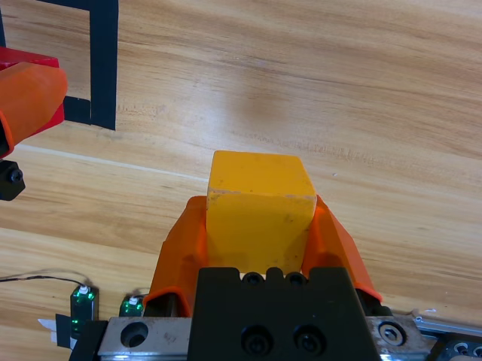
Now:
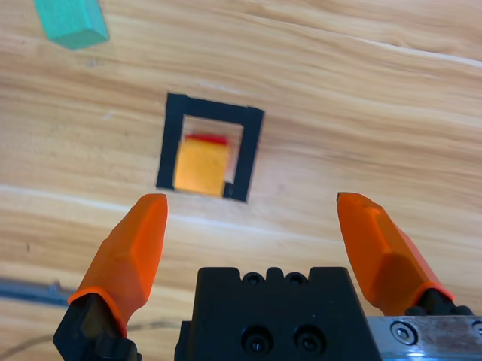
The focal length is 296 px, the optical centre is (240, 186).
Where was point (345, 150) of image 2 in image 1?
[245, 52]
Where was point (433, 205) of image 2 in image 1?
[376, 138]
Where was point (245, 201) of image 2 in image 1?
[113, 127]
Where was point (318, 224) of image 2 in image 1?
hidden
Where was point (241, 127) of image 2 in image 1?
[85, 14]
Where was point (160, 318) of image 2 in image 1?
[40, 268]
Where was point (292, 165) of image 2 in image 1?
[169, 75]
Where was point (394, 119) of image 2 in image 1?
out of view
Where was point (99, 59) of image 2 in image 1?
out of view
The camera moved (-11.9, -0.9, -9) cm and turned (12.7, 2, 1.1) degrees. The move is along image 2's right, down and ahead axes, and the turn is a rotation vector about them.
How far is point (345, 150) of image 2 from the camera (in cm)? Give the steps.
Match in image 1: (245, 52)
Lens distortion: small
Corrected for the turn = (245, 52) rotated by (-12.7, -2, -1.1) degrees = (233, 125)
Shift in x = 233 − 345 = -112 px
Pixels from centre = 233 − 240 = -7 px
Depth = (focal length × move right − pixels from centre × move ahead) / shift = (296 × (-11.9) − (-7) × (-9)) / (-112) = (-3522.4 − 63) / (-112) = -3585.4 / (-112) = 32.0 cm
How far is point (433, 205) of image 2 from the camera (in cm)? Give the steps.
Match in image 1: (376, 138)
Lens distortion: small
Corrected for the turn = (376, 138) rotated by (-12.7, -2, -1.1) degrees = (362, 202)
Shift in x = 362 − 433 = -71 px
Pixels from centre = 362 − 240 = 122 px
Depth = (focal length × move right − pixels from centre × move ahead) / shift = (296 × (-11.9) − 122 × (-9)) / (-71) = (-3522.4 − (-1098)) / (-71) = -2424.4 / (-71) = 34.1 cm
